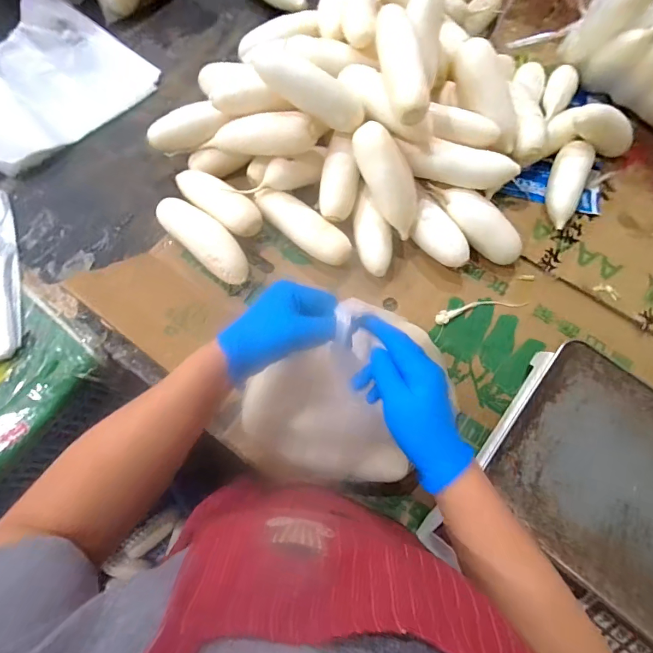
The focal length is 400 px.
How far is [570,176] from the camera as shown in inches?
25.03

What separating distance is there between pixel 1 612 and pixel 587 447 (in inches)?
21.47

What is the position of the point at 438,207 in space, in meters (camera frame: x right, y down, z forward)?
(0.173, -0.184, 0.615)

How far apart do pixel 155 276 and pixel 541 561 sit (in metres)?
0.565

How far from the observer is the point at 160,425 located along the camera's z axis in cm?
34.5

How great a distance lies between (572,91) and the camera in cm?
70.4

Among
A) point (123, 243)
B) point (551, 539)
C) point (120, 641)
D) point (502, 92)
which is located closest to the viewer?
point (120, 641)

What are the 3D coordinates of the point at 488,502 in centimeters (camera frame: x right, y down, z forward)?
(14.4, 15.7, 35.5)

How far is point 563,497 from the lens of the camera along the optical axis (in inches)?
17.84

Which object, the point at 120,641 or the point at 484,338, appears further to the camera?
the point at 484,338

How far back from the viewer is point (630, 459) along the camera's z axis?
1.536 feet

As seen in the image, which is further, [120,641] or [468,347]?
[468,347]

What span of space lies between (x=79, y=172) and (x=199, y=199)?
0.275 m

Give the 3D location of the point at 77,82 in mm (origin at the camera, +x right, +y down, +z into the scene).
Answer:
(-494, -485, 791)

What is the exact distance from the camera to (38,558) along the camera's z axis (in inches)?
9.93

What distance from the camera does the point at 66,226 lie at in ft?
2.222

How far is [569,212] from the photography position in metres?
0.638

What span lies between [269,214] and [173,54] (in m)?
0.473

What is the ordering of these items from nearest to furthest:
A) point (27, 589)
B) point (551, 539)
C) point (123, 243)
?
point (27, 589), point (551, 539), point (123, 243)

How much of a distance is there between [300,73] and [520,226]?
1.367 ft

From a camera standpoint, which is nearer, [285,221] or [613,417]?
[613,417]

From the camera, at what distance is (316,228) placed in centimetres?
61.4

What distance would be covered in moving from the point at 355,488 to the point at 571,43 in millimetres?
846
